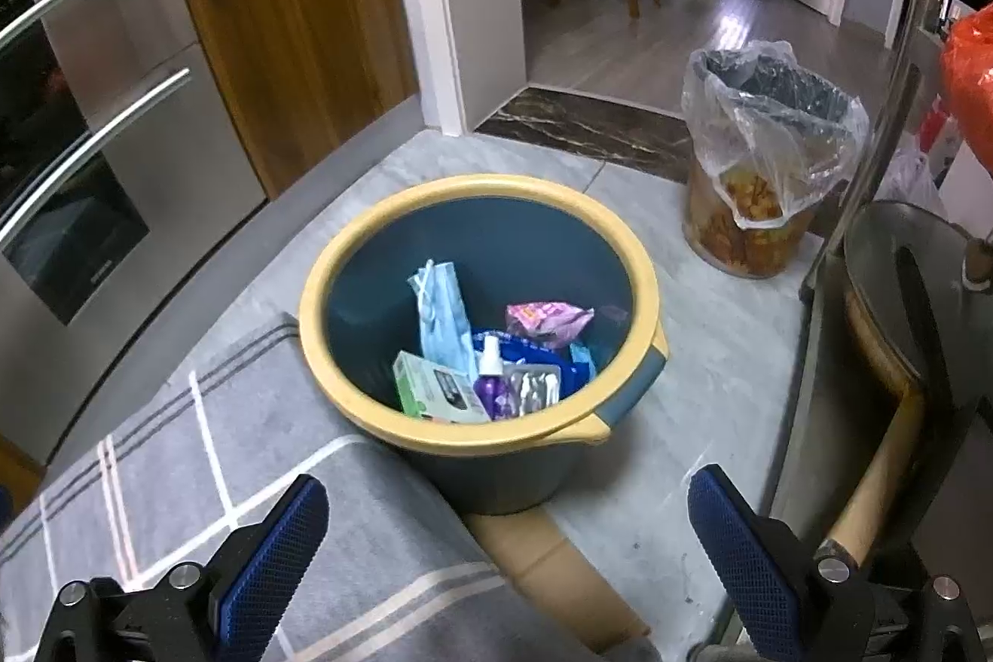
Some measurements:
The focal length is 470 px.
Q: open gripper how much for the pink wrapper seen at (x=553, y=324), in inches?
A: Approx. 1.7 in
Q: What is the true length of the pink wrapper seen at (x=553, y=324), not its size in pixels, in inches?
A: Approx. 2.8 in
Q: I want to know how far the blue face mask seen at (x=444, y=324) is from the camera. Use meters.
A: Approx. 0.439 m
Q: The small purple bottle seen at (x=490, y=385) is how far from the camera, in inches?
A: Approx. 16.9 in
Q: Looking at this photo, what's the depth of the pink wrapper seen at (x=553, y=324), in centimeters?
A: Approx. 40.7 cm
